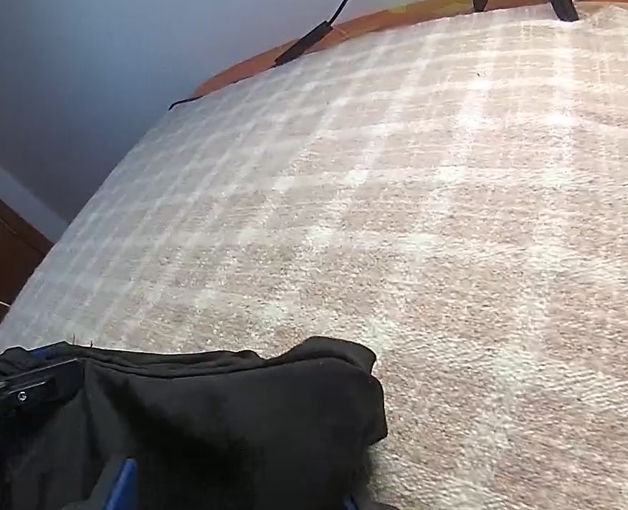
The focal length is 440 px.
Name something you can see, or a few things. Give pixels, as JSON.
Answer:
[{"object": "pants", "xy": [233, 427]}]

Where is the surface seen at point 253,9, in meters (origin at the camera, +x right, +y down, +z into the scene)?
(-0.058, -0.315, 0.496)

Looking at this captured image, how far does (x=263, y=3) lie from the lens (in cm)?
48.0

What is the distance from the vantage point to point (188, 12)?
545 millimetres

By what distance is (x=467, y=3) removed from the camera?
0.957 ft

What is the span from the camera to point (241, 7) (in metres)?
0.502

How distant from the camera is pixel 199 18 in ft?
1.796

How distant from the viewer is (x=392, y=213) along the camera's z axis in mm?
188

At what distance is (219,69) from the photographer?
634 mm

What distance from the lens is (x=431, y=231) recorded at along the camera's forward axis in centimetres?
16.7
